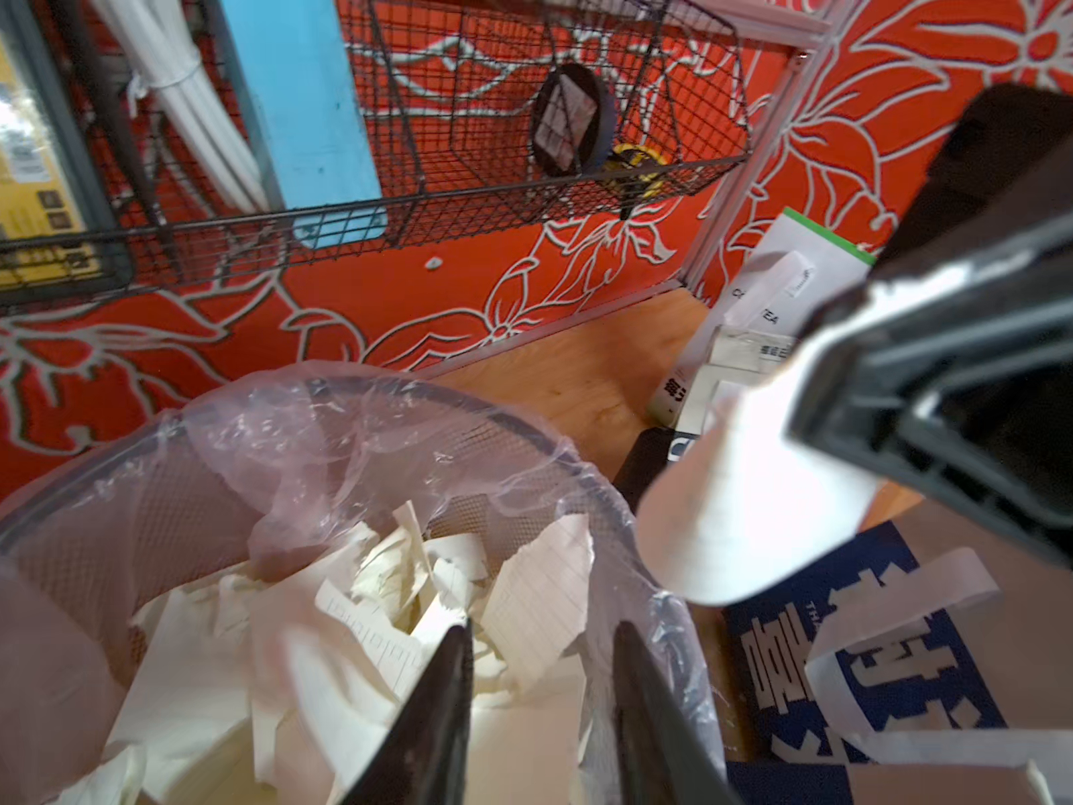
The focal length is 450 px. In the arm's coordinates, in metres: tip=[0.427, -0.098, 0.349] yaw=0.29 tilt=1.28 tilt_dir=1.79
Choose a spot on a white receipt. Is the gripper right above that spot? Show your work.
White receipt: pixel (536, 610)
Spot straight below the gripper: (474, 756)
Gap right in the picture ≈ 0.020 m
Gap up in the picture ≈ 0.047 m
Picture right, in the arm's axes = (cos(yaw), sin(yaw)) = (cos(0.29), sin(0.29)) = (0.958, 0.286)
Picture up, in the arm's axes = (-sin(yaw), cos(yaw)) = (-0.286, 0.958)
Move = gap right × picture right + gap up × picture up = 0.020 × (0.958, 0.286) + 0.047 × (-0.286, 0.958) = (0.006, 0.051) m
New position = tip + move = (0.427, -0.098) + (0.006, 0.051) = (0.433, -0.047) m
Distance to move = √(0.006² + 0.051²) = 0.051 m
Lined up (within 0.02 m)? 0.051 ≥ 0.02, so no
